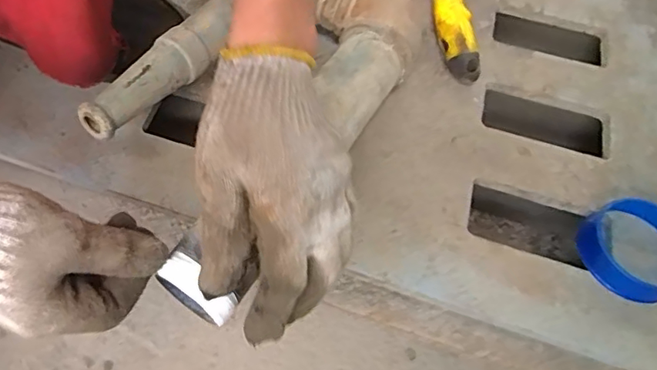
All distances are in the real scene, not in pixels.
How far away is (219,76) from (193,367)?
1.899 feet

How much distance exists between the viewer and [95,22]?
1.054ft

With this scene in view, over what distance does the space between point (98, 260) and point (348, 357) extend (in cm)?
56.1

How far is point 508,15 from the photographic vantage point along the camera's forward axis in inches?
23.12

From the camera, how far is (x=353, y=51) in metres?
0.43

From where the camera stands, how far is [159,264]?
1.087ft

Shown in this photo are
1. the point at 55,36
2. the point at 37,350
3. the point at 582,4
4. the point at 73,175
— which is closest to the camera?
the point at 55,36

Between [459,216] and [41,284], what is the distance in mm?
314

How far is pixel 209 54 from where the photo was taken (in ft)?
1.34

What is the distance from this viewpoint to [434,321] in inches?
20.29

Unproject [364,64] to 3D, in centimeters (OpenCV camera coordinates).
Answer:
(2.6, -9.7, 42.1)

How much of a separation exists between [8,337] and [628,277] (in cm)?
81.2

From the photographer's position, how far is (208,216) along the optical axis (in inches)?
11.71

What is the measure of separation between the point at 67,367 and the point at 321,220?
0.63 metres

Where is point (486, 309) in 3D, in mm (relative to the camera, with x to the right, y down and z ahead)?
(112, 90, 417)

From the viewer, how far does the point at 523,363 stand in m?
0.51

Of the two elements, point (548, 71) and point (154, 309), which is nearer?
point (548, 71)

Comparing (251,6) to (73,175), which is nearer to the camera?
(251,6)

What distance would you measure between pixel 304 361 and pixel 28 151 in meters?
0.52

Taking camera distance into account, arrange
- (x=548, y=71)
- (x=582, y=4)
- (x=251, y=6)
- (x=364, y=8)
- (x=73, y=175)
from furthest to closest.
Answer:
(x=582, y=4)
(x=548, y=71)
(x=364, y=8)
(x=73, y=175)
(x=251, y=6)

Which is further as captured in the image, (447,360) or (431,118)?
(447,360)

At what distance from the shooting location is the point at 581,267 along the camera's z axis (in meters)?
0.44

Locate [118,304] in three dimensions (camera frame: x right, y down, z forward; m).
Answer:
(-0.134, 0.075, 0.321)
